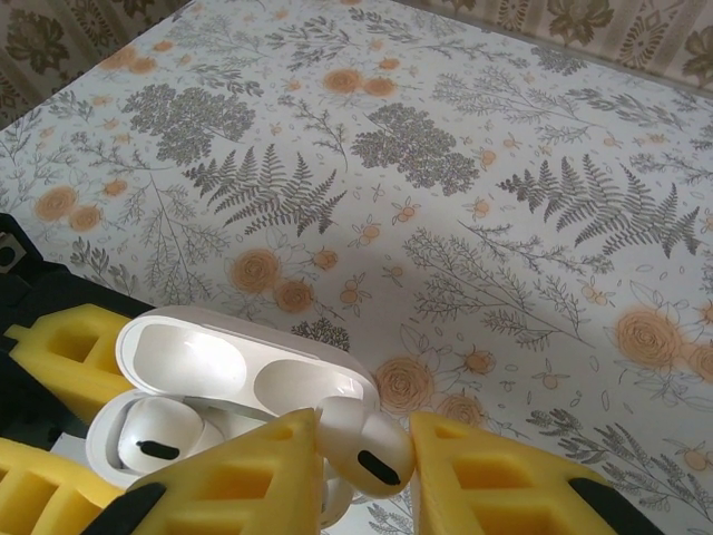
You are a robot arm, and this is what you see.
[INFO] point (448, 216) distance to camera: 14.3 inches
[INFO] point (97, 291) or point (69, 221) farther away: point (69, 221)
[INFO] straight-line distance point (474, 278) to point (222, 180): 9.6 inches
